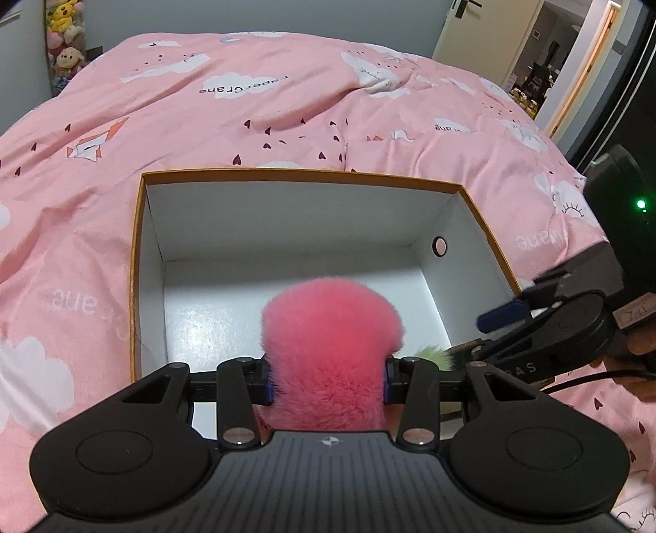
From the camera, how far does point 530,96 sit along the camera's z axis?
3108 mm

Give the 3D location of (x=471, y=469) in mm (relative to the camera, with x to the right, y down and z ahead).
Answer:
(29, 39, 47)

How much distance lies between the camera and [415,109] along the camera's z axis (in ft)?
2.152

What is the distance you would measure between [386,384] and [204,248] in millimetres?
231

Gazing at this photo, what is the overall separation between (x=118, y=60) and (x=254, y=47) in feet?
1.415

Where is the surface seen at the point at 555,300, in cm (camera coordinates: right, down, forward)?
(14.4, 1.7, 15.6)

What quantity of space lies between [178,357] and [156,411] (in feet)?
0.649

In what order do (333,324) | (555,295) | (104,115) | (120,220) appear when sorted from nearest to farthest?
(333,324)
(555,295)
(120,220)
(104,115)

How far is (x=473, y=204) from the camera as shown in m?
0.280

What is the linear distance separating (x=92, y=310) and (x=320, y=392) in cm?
21.6

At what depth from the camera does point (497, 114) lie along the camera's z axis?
84.8cm

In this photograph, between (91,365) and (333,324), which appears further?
(91,365)

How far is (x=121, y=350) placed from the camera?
0.200 metres

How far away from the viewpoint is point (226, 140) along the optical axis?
0.347m

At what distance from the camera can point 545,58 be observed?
288.3cm

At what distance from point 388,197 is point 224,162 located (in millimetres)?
190

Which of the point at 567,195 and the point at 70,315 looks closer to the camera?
the point at 70,315

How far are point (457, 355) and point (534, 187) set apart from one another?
0.338m

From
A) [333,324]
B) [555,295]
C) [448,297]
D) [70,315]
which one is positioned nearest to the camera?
[333,324]

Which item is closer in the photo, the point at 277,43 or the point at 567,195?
the point at 567,195

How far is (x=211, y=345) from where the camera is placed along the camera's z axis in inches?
9.85

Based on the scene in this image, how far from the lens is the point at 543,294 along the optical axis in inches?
7.62

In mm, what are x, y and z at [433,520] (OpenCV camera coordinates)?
(18, 42, 38)
